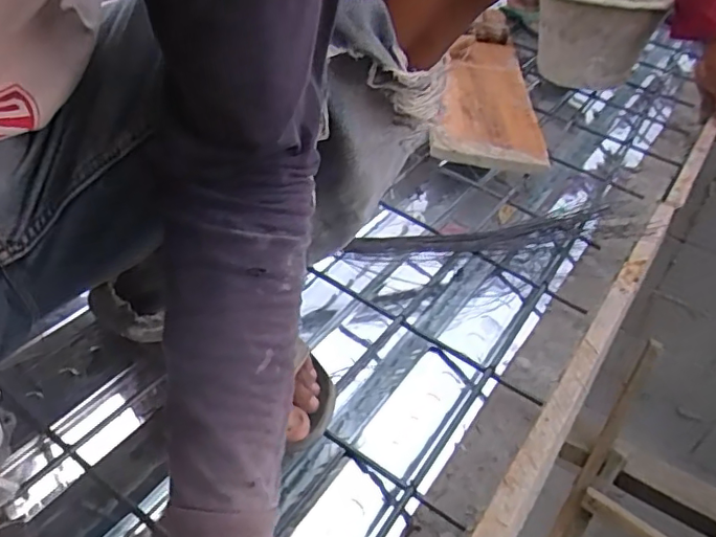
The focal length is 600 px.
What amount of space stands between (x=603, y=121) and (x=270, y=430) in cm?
105.0

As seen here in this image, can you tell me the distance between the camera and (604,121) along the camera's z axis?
1.172 m

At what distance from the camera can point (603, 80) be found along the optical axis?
3.593ft

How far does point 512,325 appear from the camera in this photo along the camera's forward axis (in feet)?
2.267

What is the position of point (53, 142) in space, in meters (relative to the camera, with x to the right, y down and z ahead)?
(-0.201, -0.083, 0.388)

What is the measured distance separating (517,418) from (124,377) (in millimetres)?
392

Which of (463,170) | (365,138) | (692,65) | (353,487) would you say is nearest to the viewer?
(365,138)

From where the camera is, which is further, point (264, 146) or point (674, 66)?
point (674, 66)

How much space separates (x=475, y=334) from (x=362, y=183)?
0.284 m

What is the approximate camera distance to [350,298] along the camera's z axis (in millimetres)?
703

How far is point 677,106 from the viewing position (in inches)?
49.28

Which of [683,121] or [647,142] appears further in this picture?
[683,121]

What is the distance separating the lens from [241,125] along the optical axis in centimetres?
29.6

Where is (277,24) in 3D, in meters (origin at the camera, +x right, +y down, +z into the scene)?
(-0.037, -0.111, 0.275)

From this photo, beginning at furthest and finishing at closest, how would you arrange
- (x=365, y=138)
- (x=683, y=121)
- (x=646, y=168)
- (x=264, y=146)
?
1. (x=683, y=121)
2. (x=646, y=168)
3. (x=365, y=138)
4. (x=264, y=146)

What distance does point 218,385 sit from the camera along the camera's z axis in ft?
1.035

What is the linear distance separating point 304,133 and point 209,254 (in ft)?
0.279

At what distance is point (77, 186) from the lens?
15.30 inches

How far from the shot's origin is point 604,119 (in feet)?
3.864

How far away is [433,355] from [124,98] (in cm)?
40.7

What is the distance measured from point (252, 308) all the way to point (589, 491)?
1773 mm

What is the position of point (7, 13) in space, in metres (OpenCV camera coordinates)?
(-0.169, -0.123, 0.281)

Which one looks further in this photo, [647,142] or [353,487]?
[647,142]
